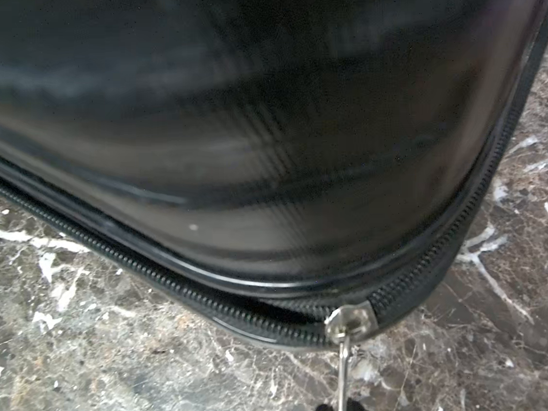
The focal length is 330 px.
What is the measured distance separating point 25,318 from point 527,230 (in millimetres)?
318

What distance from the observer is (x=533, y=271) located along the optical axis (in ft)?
0.548

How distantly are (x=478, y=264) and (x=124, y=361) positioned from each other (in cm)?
21.6

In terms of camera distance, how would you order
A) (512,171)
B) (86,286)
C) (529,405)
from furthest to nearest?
(86,286)
(512,171)
(529,405)

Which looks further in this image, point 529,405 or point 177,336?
point 177,336

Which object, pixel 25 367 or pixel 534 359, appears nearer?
pixel 534 359

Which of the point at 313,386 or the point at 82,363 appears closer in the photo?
the point at 313,386

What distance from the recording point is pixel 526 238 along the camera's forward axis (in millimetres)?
176

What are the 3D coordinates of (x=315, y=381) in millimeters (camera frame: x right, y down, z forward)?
(23, 90, 172)

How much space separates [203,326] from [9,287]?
0.445 feet

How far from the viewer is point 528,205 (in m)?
0.184

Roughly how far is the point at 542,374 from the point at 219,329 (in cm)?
18.0

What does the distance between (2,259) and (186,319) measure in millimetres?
141

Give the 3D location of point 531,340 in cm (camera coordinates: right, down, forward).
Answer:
(14.1, 6.9, 15.2)

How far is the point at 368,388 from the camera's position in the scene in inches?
6.43

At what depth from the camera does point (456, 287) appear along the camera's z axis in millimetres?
174

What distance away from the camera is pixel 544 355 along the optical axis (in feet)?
0.485

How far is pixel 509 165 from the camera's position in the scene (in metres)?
0.199

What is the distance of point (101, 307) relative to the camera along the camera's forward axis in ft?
0.729

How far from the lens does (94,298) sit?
0.227 m

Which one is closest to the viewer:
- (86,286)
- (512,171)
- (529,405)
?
(529,405)

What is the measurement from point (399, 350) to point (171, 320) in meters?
0.136

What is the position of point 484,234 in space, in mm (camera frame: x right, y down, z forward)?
(132, 17, 183)
